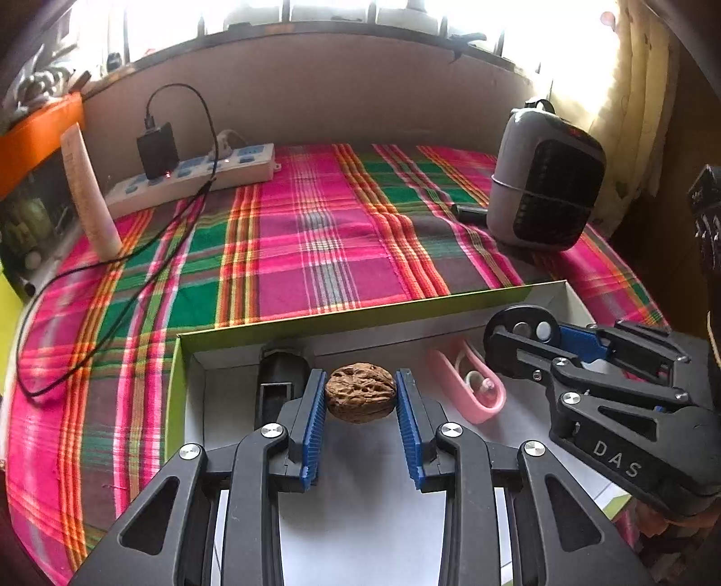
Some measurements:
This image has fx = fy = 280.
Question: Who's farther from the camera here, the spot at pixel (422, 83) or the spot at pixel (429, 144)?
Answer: The spot at pixel (429, 144)

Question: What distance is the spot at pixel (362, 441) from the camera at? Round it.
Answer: 12 centimetres

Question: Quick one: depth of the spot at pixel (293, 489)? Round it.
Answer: 7 centimetres

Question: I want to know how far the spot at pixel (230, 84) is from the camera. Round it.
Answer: 29 centimetres

